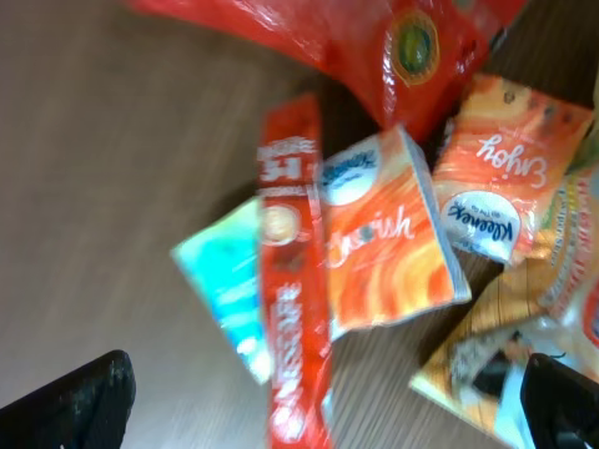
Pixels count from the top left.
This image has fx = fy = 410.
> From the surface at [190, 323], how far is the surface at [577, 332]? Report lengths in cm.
17.6
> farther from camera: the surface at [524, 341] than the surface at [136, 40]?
no
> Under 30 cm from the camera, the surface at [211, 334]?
yes
